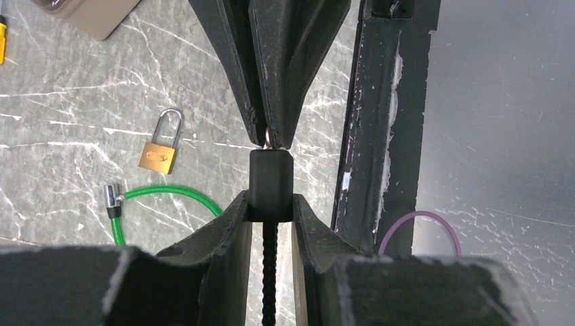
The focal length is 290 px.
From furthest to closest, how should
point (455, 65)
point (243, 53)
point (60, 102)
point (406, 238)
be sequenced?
1. point (60, 102)
2. point (455, 65)
3. point (406, 238)
4. point (243, 53)

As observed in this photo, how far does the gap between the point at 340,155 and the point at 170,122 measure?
1.005 feet

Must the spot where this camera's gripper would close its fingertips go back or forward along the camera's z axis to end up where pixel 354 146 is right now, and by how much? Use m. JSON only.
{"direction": "forward", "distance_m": 0.337}

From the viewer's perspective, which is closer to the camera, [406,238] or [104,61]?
[406,238]

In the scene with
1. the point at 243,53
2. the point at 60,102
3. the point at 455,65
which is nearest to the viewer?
the point at 243,53

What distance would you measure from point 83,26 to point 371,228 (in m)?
0.59

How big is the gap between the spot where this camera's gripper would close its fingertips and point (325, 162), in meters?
0.35

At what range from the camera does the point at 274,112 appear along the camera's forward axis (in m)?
0.12

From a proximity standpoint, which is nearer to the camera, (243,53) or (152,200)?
(243,53)

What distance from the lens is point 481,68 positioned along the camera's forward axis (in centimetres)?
48.1

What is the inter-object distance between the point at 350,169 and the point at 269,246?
37.8 centimetres

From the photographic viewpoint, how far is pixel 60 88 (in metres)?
0.56

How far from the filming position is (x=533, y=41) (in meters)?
0.48

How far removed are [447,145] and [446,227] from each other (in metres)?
0.13

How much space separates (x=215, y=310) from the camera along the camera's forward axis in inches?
2.74

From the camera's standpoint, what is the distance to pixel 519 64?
0.48 meters

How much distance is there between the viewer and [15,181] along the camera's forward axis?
0.54m

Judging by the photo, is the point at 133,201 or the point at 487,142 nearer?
the point at 487,142

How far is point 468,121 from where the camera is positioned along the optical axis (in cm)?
47.1

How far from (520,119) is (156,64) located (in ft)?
2.07

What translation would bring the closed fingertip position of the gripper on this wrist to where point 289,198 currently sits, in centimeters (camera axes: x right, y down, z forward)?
(0.7, -0.3, -2.7)

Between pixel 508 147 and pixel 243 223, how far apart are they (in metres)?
0.51

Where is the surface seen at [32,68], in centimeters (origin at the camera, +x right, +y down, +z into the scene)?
(-49.8, -18.9, 56.6)

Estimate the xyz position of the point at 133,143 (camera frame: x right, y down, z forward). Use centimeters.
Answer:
(-27.6, -3.8, 52.5)

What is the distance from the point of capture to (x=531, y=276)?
0.43 metres

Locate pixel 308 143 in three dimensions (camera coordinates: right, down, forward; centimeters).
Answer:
(3.6, -3.6, 49.5)

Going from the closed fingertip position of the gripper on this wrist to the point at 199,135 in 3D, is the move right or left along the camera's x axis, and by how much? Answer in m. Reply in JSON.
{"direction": "left", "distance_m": 0.148}
